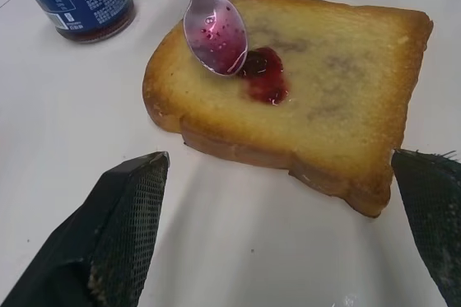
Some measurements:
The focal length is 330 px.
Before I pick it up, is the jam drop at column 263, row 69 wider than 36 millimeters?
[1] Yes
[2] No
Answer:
2
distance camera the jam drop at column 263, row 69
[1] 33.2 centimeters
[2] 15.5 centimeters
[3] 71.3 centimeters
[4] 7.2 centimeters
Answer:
2
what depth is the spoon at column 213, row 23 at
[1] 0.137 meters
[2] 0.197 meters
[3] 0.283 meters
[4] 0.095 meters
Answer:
1
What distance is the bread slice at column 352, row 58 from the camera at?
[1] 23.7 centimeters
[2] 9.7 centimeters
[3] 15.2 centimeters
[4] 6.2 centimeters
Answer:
3
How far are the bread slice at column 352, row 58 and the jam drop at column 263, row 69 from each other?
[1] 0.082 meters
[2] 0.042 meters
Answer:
2
